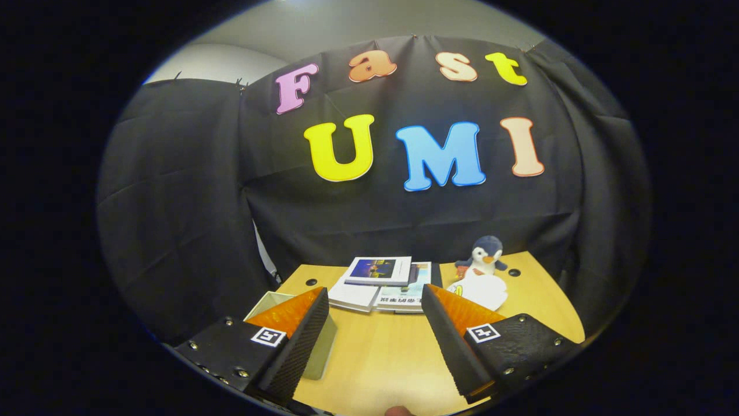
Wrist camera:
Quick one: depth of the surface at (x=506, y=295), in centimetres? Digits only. 38.4
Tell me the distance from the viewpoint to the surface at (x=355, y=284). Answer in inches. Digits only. 24.1
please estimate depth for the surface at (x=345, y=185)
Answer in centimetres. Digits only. 83.8
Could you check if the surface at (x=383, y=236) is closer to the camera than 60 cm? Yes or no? No
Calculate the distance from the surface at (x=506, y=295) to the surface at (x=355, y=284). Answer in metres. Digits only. 0.497
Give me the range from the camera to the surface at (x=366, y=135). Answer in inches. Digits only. 29.8
